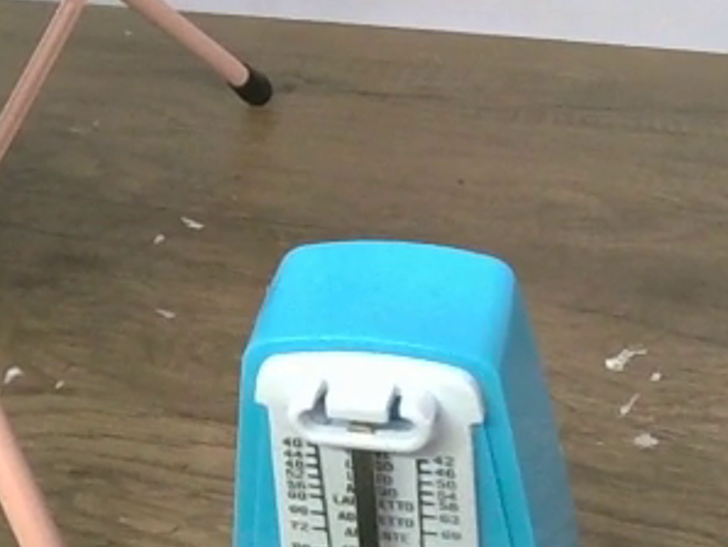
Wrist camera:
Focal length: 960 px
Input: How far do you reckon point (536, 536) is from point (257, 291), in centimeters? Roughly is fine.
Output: 32 centimeters
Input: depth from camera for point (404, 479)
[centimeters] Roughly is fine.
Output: 14 centimeters
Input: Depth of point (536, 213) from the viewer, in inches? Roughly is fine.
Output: 19 inches
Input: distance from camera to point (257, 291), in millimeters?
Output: 460 millimeters
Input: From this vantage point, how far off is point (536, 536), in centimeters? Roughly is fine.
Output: 15 centimeters
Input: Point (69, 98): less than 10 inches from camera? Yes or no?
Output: no
